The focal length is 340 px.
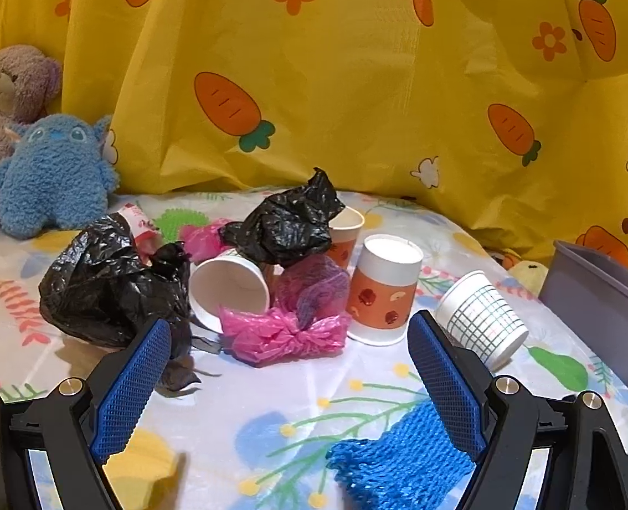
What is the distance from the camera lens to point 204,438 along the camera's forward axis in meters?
0.181

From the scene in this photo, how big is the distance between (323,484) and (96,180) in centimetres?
44.5

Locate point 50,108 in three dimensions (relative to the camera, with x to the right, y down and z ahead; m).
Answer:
(-0.472, -0.257, 0.425)

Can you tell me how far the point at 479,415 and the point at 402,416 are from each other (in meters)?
0.155

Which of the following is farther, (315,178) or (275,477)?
(315,178)

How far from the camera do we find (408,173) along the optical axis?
0.532m

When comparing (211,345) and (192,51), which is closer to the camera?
(211,345)

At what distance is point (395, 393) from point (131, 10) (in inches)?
23.50

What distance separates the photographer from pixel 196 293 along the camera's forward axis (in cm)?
26.8

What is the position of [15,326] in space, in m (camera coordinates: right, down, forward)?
(-0.261, 0.071, 0.206)

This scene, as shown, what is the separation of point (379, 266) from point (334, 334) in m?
0.064

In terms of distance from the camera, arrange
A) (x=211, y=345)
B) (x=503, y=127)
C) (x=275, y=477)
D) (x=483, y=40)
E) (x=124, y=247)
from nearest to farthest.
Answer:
1. (x=275, y=477)
2. (x=124, y=247)
3. (x=211, y=345)
4. (x=483, y=40)
5. (x=503, y=127)

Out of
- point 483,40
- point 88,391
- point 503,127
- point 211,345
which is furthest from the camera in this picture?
point 503,127

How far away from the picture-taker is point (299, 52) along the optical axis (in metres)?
0.459

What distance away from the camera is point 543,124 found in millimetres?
560

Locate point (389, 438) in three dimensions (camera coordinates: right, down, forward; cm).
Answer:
(4.9, 11.6, 18.8)

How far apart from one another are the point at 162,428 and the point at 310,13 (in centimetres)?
54.8

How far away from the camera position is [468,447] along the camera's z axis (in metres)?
0.068

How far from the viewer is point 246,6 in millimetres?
422

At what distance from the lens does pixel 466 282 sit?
11.28 inches

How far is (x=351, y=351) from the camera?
27.6cm

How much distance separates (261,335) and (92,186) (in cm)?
32.7

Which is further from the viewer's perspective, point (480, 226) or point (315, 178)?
point (480, 226)
